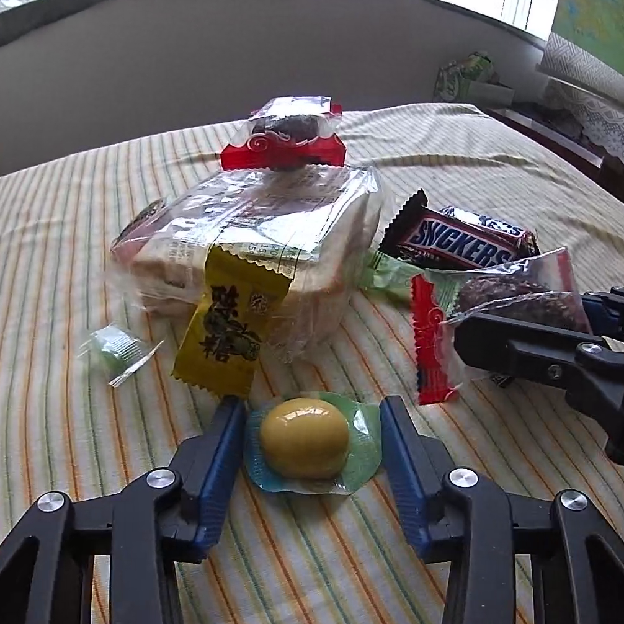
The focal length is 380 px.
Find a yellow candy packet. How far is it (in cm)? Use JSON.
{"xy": [227, 329], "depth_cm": 11.9}
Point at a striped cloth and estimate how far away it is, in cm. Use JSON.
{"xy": [10, 329], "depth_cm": 13.7}
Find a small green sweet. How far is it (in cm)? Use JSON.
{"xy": [115, 347], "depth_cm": 12.3}
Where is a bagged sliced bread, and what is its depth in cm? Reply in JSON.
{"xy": [258, 242], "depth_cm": 12.6}
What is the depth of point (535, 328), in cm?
10.7
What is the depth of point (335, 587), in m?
0.087
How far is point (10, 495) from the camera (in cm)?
8.8
